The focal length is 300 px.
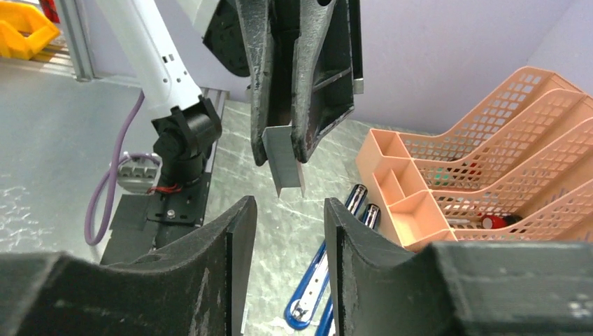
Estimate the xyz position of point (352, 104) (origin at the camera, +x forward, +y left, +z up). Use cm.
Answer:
(18.8, -3.1, 3.8)

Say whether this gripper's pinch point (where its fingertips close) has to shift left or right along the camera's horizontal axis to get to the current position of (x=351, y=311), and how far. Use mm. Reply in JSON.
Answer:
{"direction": "right", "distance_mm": 18}

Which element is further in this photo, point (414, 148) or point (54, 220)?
point (414, 148)

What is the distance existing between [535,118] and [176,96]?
24.59 inches

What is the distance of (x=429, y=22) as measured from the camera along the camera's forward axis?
2.183 feet

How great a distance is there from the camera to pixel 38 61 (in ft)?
2.156

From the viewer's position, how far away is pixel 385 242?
88 millimetres

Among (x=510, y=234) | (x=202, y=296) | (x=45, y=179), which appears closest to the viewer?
(x=202, y=296)

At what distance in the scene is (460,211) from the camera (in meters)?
0.590

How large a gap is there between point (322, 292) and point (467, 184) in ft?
1.426

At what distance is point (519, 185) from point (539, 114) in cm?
13.7

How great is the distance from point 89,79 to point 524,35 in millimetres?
1001

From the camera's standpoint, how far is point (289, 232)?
0.499 meters

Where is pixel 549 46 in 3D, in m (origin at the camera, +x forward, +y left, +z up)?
(0.700, -0.579, 0.280)

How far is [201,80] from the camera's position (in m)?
0.716

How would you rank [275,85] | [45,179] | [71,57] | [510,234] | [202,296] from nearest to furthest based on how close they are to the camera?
[202,296]
[275,85]
[45,179]
[510,234]
[71,57]

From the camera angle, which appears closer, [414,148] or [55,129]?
[55,129]

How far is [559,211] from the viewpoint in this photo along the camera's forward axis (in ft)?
1.582

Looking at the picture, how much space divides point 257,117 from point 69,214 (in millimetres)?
438

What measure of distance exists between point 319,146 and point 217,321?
610 millimetres

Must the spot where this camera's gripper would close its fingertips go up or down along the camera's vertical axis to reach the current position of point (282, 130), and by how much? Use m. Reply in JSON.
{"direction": "up", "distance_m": 0.033}

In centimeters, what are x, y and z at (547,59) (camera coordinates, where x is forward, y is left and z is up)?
(70.4, -57.5, 25.0)

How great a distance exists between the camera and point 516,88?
0.599m

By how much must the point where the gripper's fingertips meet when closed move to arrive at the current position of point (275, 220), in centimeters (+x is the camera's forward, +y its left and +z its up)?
(36.0, 3.8, -7.2)

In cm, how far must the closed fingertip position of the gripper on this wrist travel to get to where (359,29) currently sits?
11.5

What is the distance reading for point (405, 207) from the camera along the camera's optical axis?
0.548 metres

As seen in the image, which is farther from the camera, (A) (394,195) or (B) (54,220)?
(A) (394,195)
